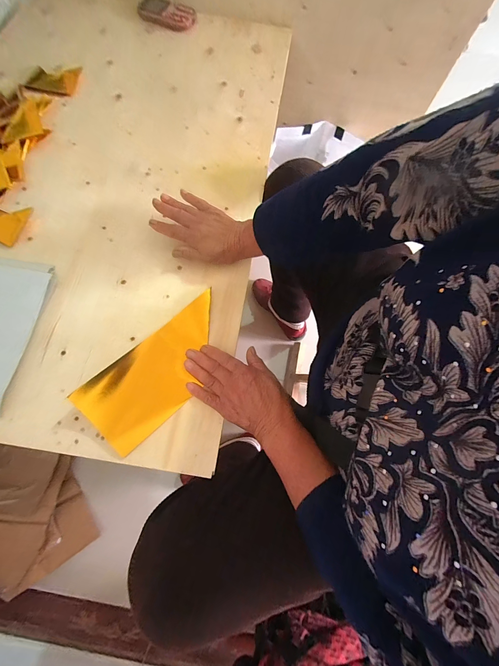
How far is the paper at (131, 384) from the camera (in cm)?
38.7
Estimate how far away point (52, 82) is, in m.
0.54
